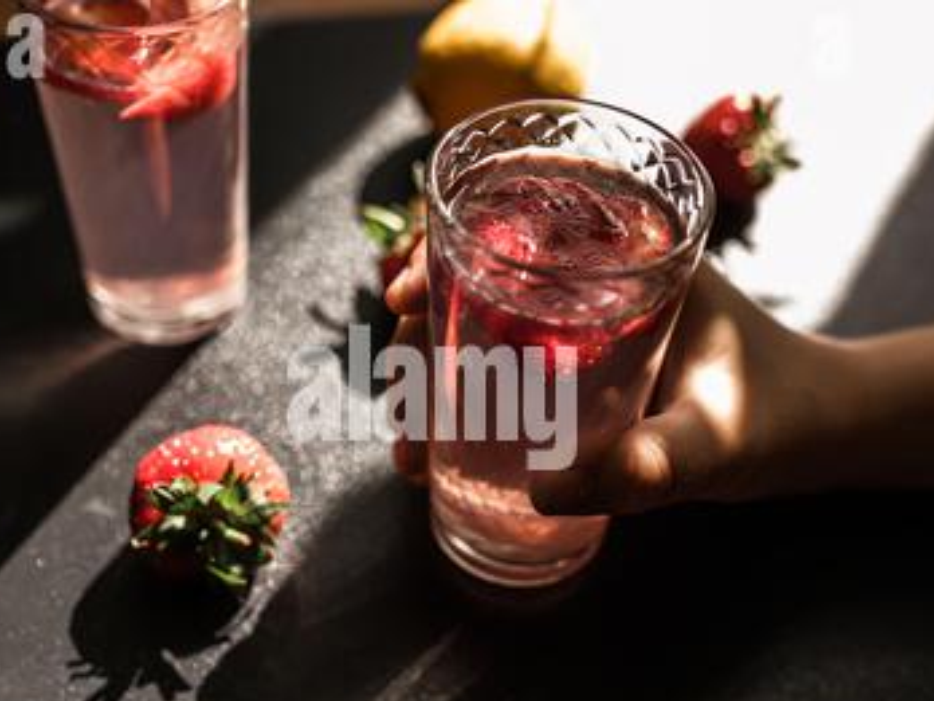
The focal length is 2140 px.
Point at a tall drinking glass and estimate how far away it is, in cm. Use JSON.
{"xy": [556, 288], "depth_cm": 51.1}
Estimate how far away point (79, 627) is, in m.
0.574
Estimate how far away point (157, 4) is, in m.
0.592
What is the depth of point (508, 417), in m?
0.544
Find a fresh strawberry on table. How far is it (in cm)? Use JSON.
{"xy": [208, 503], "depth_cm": 56.5}
